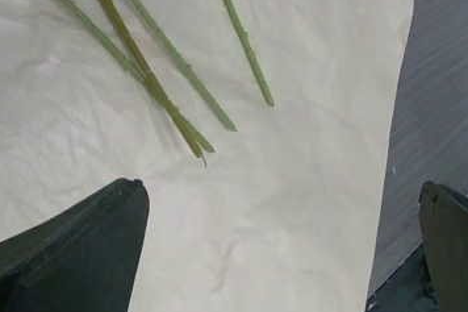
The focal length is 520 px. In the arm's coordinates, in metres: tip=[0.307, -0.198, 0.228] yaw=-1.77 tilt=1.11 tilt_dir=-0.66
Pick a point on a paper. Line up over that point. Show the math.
Paper: at (4, 115)
Spot straight below the gripper: (49, 169)
Offset right in the picture ≈ -0.026 m
Offset up in the picture ≈ 0.031 m
Picture right, in the arm's axes = (cos(yaw), sin(yaw)) = (cos(-1.77), sin(-1.77)) = (-0.198, -0.980)
Picture up, in the arm's axes = (-sin(yaw), cos(yaw)) = (0.980, -0.198)
Move = offset right × picture right + offset up × picture up = -0.026 × (-0.198, -0.980) + 0.031 × (0.980, -0.198) = (0.036, 0.019) m
Goal = tip + move = (0.307, -0.198) + (0.036, 0.019) = (0.343, -0.179) m
Distance to move = √(0.036² + 0.019²) = 0.041 m
Lined up before moving (within 0.02 m)? 0.041 ≥ 0.02, so no
